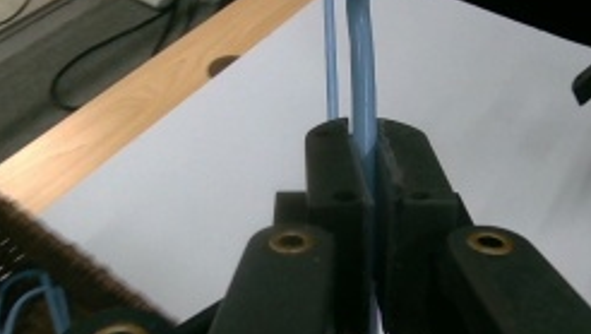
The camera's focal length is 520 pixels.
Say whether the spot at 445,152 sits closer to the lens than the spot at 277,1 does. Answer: yes
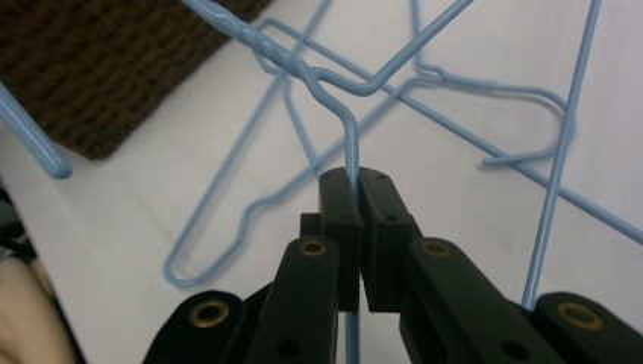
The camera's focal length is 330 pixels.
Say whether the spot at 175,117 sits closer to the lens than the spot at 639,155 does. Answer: no
